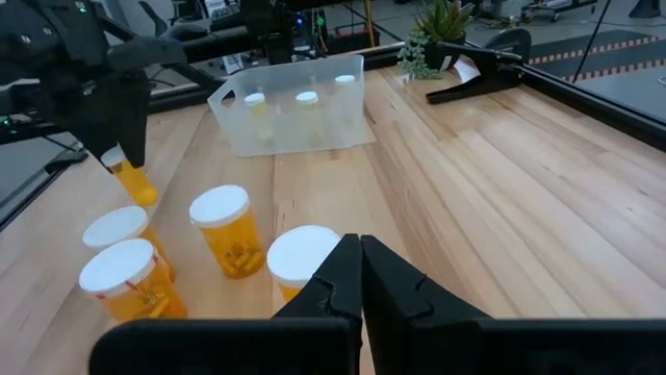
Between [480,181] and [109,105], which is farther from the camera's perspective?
[480,181]

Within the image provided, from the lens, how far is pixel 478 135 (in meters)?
0.412

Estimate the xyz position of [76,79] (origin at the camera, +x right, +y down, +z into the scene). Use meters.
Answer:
(-0.209, -0.090, 0.274)

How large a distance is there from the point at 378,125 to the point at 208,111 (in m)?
0.342

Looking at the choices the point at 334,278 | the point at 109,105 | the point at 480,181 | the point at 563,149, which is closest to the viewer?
the point at 334,278

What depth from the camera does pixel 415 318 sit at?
5.8 centimetres

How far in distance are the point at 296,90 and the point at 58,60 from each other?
30.9cm

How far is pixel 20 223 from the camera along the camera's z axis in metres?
0.405

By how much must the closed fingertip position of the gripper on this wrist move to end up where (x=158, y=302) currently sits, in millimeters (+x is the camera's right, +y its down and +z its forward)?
(-131, 61, 125)

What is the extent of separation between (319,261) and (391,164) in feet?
0.735

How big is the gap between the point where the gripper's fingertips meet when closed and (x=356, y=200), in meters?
0.235

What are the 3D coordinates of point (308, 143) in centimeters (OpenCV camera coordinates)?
(-2.8, -5.9, 43.6)

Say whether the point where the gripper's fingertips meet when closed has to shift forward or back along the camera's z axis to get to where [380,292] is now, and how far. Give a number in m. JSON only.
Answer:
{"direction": "back", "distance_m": 0.032}

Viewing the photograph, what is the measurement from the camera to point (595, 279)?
0.752ft

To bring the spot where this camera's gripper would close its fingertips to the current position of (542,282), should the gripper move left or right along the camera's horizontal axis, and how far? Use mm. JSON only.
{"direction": "right", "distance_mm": 138}

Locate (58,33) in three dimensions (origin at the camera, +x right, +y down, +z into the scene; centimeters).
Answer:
(-21.0, -12.0, 25.8)

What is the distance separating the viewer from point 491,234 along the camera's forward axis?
0.277 meters

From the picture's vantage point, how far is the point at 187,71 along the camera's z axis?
655 mm

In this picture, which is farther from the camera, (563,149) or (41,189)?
(41,189)

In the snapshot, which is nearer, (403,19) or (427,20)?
(427,20)

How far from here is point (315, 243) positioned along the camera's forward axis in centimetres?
20.2

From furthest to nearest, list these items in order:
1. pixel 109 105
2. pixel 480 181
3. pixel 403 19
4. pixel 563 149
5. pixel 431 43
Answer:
pixel 403 19
pixel 431 43
pixel 563 149
pixel 480 181
pixel 109 105

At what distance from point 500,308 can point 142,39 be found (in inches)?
13.31

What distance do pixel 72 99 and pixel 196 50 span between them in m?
0.781

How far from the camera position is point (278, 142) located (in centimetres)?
43.8

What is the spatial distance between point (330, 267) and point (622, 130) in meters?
0.448

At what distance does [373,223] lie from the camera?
31.2 cm
